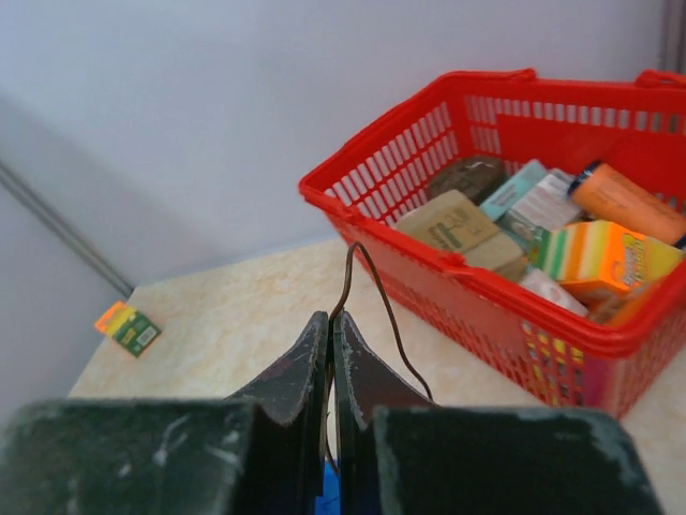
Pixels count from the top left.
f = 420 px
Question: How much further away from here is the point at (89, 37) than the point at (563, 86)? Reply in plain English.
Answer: The gap is 0.171m.

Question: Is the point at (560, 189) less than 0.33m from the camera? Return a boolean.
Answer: false

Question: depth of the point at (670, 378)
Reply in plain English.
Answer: Depth: 0.449m.

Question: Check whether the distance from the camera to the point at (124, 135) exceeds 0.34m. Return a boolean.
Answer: true

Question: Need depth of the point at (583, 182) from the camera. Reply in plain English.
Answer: Roughly 0.503m from the viewpoint.

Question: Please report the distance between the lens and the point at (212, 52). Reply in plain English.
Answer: About 0.671m.

